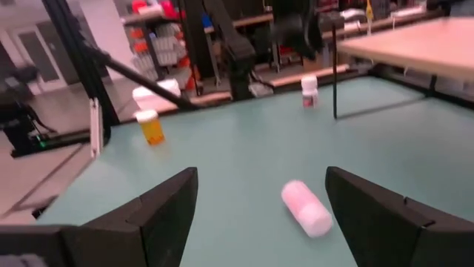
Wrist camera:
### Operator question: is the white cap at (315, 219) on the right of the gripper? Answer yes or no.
Yes

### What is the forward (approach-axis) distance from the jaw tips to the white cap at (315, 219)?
~98 millimeters

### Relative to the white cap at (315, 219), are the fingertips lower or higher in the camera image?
Higher

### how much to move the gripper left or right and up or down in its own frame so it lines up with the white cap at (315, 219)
Right 66 millimeters, down 106 millimeters

